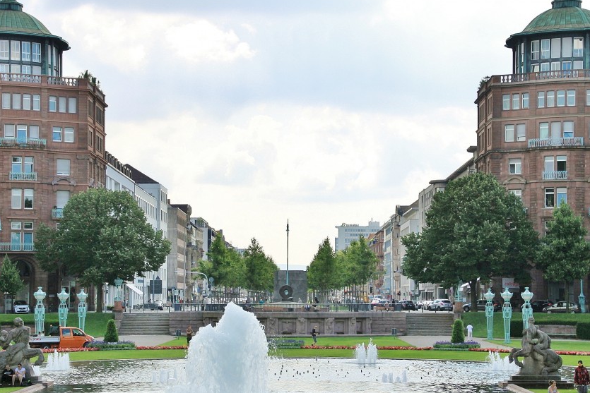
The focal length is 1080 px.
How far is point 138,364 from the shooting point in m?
49.3

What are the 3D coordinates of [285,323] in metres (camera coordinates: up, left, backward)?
(-9.36, 0.73, -79.18)

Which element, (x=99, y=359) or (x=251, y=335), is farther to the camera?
(x=99, y=359)

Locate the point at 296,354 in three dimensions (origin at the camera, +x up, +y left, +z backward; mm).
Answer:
(-8349, -74, -56777)

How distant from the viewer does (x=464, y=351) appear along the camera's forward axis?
58872mm

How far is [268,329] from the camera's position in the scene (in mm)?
78545

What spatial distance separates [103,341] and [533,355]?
35.4 meters

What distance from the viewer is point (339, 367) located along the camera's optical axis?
154ft

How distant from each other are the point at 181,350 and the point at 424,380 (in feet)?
73.7

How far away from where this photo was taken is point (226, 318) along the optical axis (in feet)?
94.7

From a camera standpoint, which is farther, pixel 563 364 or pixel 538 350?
pixel 563 364

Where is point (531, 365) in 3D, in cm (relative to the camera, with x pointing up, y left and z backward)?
(-590, -827, -3768)

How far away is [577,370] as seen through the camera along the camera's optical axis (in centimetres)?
3262

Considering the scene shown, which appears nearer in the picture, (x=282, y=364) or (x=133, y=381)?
(x=133, y=381)

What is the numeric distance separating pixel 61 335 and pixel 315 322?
22.4 m

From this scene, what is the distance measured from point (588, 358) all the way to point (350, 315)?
28.7m

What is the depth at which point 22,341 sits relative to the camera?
37619 mm

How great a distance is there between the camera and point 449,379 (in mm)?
40849

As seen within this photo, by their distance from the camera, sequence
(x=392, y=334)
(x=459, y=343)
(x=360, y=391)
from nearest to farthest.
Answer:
(x=360, y=391), (x=459, y=343), (x=392, y=334)

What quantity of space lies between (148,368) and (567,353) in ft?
71.9

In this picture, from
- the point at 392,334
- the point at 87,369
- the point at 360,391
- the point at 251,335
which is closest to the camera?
the point at 251,335

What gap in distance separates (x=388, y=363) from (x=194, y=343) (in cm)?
2185

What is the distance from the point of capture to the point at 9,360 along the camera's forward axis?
36711 mm
